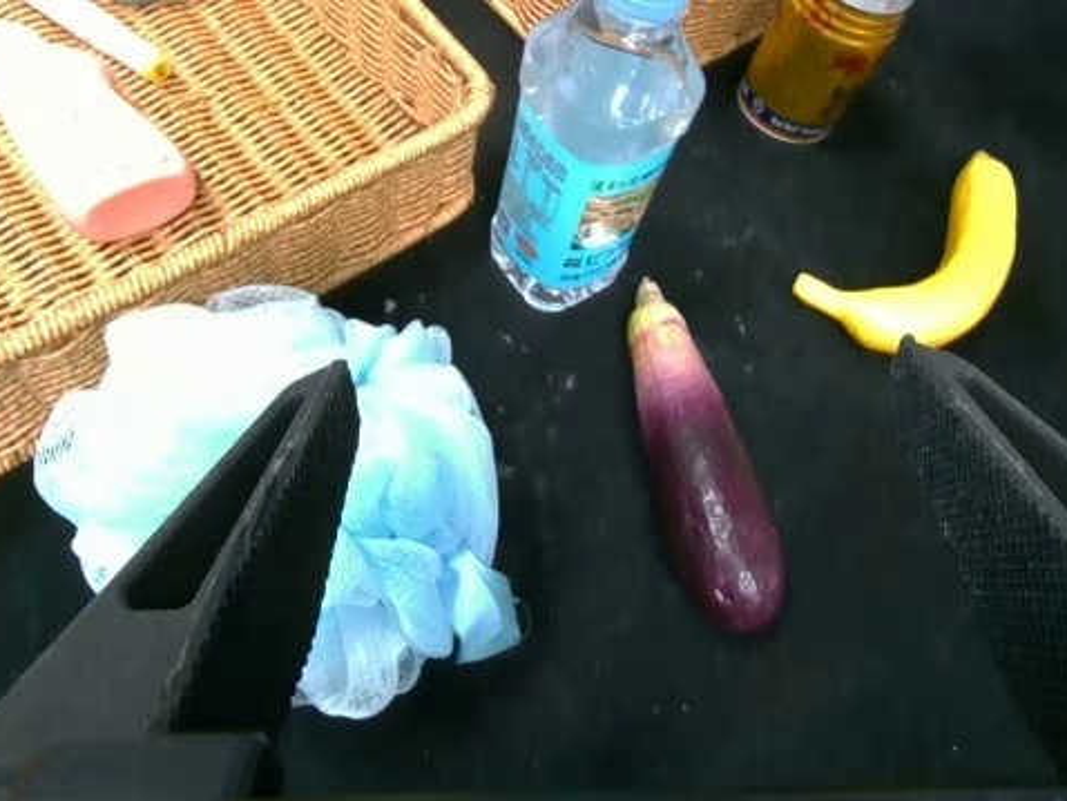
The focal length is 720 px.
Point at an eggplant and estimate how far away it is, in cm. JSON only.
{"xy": [724, 538], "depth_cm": 28.4}
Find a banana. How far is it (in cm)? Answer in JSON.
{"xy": [931, 311], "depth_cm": 37.1}
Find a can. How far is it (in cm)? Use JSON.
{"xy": [829, 36], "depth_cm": 38.4}
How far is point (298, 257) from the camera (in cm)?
30.0
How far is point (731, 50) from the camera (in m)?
0.468
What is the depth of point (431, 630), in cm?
20.9
